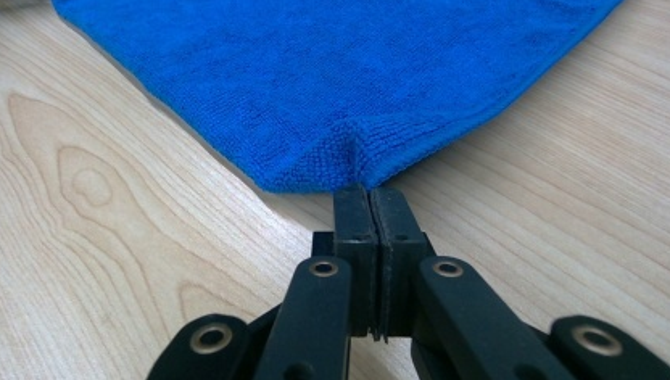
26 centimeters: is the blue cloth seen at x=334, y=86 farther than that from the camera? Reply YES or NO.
NO.

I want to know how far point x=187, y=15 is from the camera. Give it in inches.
Measured from the camera, point x=187, y=15 is 8.1 inches away.

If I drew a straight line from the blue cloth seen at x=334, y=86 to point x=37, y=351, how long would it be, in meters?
A string stretched from the blue cloth seen at x=334, y=86 to point x=37, y=351 would measure 0.153 meters.

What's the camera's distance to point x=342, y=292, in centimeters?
Point x=342, y=292 lies at roughly 6.3 centimeters from the camera.

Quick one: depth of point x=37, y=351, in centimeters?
The camera sees point x=37, y=351 at a depth of 11.6 centimeters.

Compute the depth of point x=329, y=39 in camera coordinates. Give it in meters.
Point x=329, y=39 has a depth from the camera of 0.189 meters.

